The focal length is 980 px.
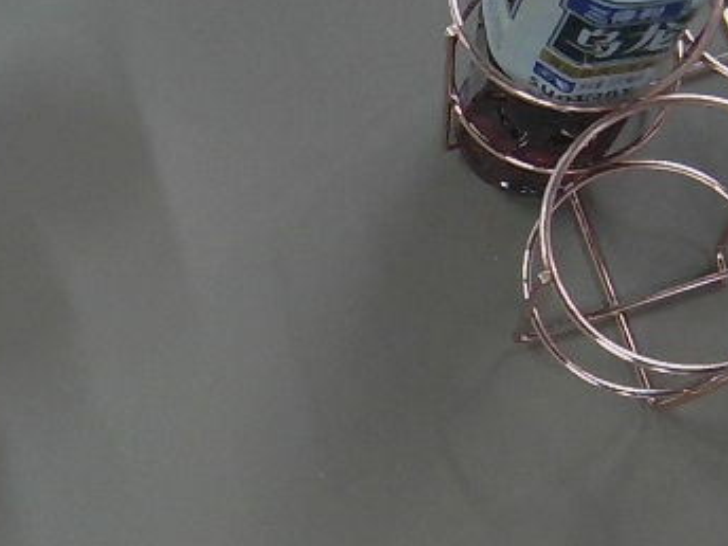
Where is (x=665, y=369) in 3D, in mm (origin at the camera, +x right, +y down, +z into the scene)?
(89, 29, 294)

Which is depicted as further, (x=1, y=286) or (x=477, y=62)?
(x=1, y=286)

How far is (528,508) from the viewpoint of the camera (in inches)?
15.73

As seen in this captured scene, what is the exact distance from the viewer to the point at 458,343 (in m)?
0.418

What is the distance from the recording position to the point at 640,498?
0.398m

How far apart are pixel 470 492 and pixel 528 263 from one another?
10.3 cm

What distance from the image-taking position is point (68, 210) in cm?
44.6

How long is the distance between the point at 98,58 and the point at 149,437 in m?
0.179

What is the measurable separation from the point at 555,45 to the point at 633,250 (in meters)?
0.154

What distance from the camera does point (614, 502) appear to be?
0.398 meters

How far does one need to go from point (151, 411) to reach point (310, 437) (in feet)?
0.232

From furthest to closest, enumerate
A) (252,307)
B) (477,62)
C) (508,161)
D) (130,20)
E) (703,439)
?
(130,20)
(252,307)
(703,439)
(508,161)
(477,62)

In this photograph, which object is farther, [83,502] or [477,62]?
[83,502]

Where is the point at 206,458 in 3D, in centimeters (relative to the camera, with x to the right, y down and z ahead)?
(-6.7, 7.9, 41.4)

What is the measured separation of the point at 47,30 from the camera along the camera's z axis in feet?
1.536

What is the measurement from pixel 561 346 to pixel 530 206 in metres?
0.062

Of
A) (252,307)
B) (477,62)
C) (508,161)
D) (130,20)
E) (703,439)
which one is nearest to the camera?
(477,62)

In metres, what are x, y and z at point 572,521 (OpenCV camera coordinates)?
(0.085, 0.101, 0.397)

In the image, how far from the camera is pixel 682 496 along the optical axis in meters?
0.397

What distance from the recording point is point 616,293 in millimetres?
418

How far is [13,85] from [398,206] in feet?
0.624

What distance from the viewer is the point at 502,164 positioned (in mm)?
390
